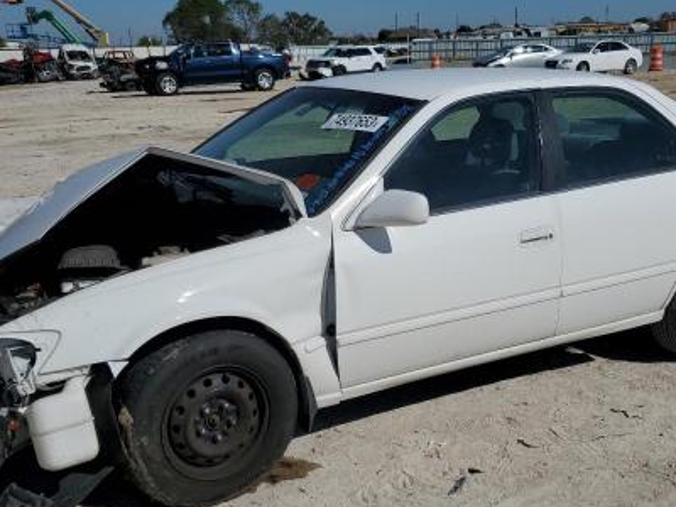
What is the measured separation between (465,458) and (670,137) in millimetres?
1961

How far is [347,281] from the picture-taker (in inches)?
132

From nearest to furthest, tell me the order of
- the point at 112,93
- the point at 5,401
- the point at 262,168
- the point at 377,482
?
the point at 5,401 < the point at 377,482 < the point at 262,168 < the point at 112,93

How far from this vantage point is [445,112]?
147 inches

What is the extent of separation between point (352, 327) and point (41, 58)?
4601 cm

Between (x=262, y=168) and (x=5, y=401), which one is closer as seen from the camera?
(x=5, y=401)

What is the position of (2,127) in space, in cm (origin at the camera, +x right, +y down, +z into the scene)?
(-737, -277, 1913)

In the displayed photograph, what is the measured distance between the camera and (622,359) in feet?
15.1

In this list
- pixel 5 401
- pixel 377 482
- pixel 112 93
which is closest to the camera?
pixel 5 401

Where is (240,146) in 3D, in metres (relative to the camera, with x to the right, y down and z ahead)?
(-0.49, -0.54, 4.32)

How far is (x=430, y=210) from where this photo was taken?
141 inches

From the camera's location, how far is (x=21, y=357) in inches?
114

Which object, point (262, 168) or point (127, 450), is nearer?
point (127, 450)

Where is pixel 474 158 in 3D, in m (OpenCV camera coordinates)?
(0.62, -0.43, 3.82)

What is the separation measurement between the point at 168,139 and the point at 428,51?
36.1m

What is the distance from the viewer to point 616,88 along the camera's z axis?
13.8 ft

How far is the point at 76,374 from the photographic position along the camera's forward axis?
2950 millimetres

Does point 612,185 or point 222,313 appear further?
point 612,185

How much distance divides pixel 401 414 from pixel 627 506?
3.89 feet

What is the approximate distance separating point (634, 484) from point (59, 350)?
2.25 metres

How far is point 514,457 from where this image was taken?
360 cm

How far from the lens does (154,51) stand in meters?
64.0

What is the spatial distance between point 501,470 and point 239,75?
91.5ft
